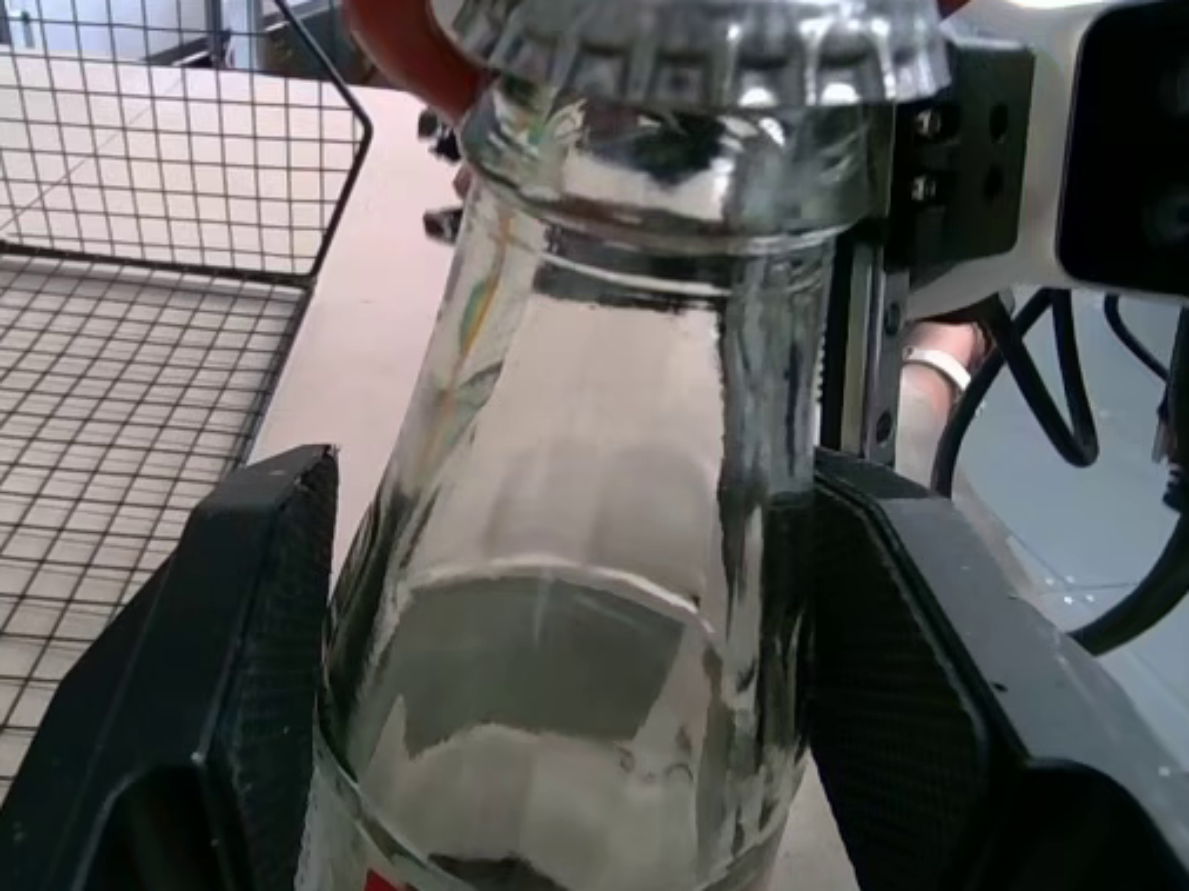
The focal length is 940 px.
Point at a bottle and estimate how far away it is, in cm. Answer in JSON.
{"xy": [668, 236], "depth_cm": 7.2}
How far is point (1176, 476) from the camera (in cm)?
14.4
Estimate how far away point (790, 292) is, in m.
0.08
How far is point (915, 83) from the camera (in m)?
0.07
